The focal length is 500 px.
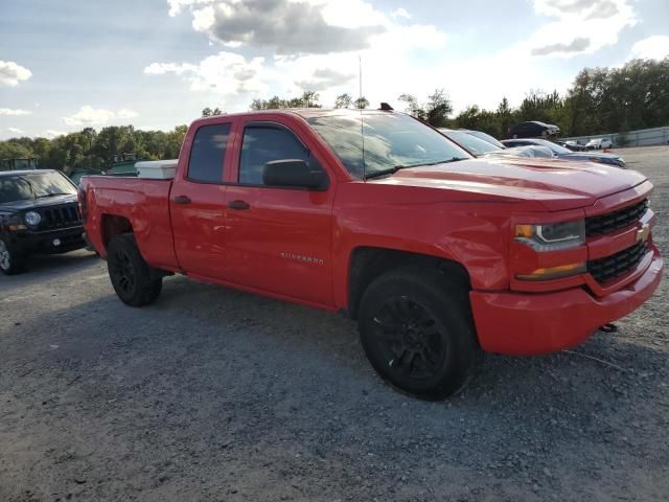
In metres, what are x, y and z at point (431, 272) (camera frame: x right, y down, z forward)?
(0.59, 0.13, 3.04)

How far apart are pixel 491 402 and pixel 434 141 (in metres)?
2.27

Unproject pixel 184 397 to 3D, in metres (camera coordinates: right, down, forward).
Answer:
(-1.05, 1.02, 3.50)

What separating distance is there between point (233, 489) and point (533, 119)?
56744mm

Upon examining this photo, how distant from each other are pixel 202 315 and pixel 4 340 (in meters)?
1.92

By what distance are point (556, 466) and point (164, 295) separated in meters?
4.76

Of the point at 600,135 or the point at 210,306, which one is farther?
the point at 600,135

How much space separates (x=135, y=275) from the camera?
5.41m

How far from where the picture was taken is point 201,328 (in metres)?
4.81

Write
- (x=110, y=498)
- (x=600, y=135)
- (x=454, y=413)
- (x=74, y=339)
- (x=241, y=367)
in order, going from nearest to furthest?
(x=110, y=498)
(x=454, y=413)
(x=241, y=367)
(x=74, y=339)
(x=600, y=135)

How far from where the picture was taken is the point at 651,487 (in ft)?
7.57

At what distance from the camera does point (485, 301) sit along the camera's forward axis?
8.93 ft

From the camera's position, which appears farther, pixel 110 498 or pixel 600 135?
pixel 600 135

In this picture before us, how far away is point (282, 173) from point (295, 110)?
1022 millimetres

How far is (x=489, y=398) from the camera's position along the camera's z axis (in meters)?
3.16

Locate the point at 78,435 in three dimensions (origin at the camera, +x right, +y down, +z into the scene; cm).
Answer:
(-159, 115, 312)

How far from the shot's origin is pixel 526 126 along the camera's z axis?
2933 centimetres

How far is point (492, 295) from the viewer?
2.70 meters

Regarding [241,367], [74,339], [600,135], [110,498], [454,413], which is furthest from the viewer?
[600,135]

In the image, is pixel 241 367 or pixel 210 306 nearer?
pixel 241 367

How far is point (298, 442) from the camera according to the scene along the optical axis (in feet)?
9.45

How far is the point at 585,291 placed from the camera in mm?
2736

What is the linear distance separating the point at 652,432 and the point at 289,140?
2950mm
